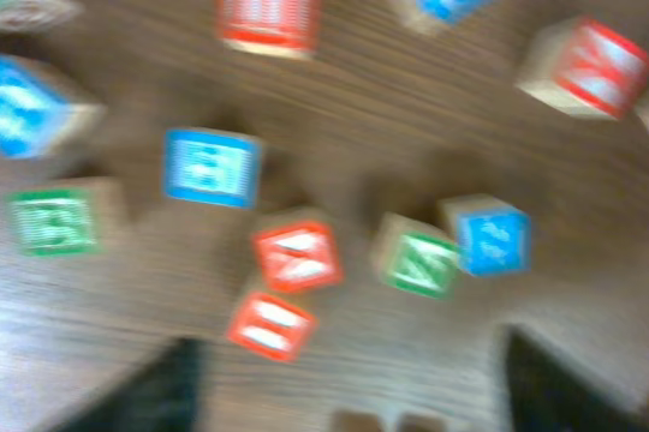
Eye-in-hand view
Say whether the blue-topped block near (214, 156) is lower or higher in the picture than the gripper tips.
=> Higher
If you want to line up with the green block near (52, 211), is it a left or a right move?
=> Left
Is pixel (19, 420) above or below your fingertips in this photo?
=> Below
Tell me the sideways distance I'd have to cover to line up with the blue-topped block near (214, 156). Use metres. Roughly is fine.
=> Left 0.05 metres
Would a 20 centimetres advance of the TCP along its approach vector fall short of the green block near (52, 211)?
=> No
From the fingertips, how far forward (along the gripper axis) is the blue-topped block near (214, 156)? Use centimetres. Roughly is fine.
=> 9 centimetres
